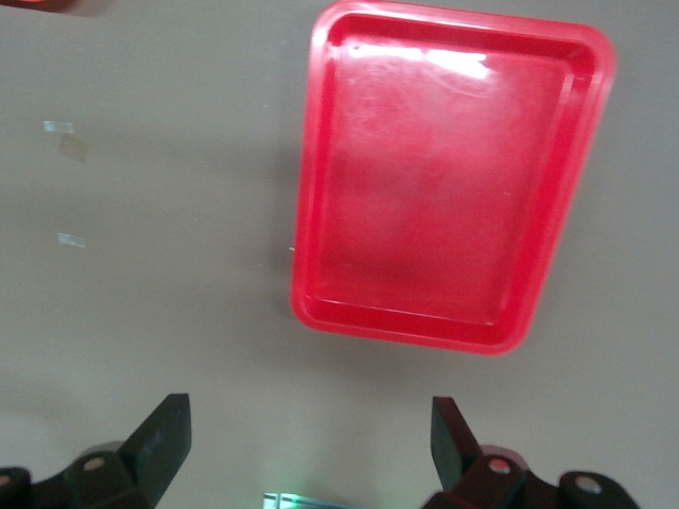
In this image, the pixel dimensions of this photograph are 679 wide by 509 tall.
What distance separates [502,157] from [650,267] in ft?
0.683

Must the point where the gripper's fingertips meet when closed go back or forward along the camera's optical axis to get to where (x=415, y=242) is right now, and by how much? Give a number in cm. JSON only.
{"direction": "forward", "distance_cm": 28.7}

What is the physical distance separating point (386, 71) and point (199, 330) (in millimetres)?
375

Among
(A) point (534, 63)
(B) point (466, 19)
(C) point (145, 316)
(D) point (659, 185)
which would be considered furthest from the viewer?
(C) point (145, 316)

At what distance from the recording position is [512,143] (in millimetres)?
405

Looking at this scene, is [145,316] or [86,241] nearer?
[86,241]

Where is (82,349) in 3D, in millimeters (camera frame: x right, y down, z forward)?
(-351, 126, 549)

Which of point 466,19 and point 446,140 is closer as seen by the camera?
point 466,19

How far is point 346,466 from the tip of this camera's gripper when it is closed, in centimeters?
48.3

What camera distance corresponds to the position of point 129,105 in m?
0.427

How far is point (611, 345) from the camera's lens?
1.566 ft

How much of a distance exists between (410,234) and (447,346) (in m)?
0.134

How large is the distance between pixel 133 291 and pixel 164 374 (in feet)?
0.414

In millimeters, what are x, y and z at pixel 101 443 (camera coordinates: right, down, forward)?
(-361, 281, 610)

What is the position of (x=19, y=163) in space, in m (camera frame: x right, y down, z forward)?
(-0.366, -0.105, 0.461)

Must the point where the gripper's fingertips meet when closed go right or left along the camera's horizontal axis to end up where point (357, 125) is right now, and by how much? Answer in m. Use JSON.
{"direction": "right", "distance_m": 0.026}

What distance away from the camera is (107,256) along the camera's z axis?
49.4 centimetres

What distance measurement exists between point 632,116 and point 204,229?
1.495ft

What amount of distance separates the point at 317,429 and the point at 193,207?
339mm

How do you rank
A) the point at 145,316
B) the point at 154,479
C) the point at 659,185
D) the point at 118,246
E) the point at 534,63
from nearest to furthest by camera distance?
the point at 154,479 < the point at 534,63 < the point at 659,185 < the point at 118,246 < the point at 145,316

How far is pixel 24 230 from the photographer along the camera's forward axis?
0.491 meters

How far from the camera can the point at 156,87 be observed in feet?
1.372

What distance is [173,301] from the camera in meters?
0.509

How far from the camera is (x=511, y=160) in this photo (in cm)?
41.1

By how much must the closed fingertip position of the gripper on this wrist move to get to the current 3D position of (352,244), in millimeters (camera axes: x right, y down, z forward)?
(23, -73, 295)

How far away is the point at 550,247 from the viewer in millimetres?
411

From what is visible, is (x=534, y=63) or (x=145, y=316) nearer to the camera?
(x=534, y=63)
